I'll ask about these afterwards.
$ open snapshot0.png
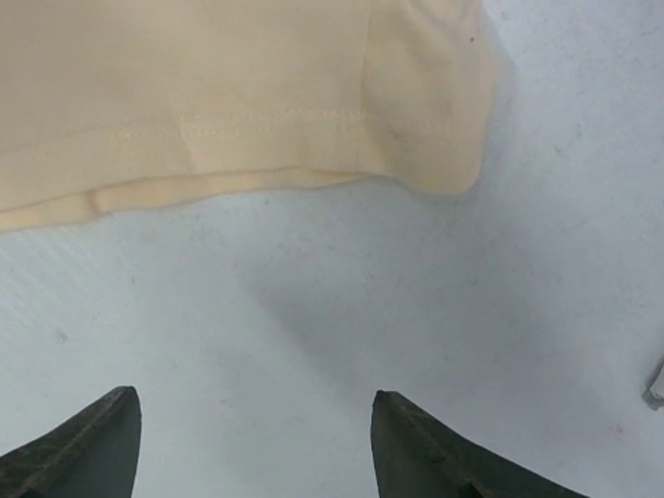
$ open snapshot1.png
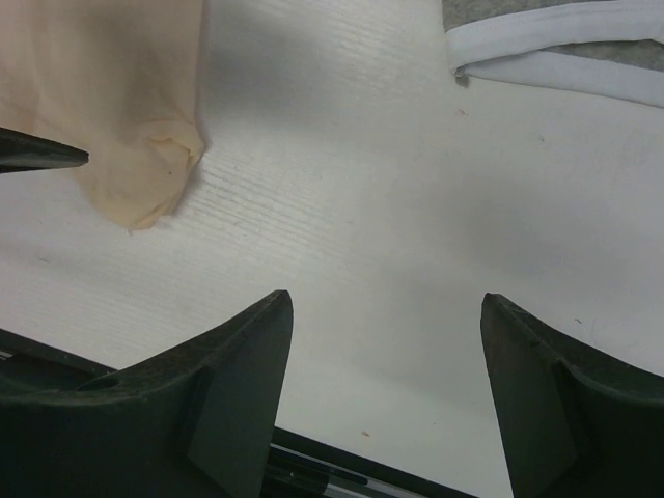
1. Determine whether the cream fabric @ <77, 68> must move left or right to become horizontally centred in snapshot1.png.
Right.
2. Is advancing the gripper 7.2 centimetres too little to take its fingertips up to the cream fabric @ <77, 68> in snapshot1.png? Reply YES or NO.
YES.
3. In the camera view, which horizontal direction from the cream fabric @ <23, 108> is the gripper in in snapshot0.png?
Right.
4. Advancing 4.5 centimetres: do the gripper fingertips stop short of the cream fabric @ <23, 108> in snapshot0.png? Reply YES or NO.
YES.
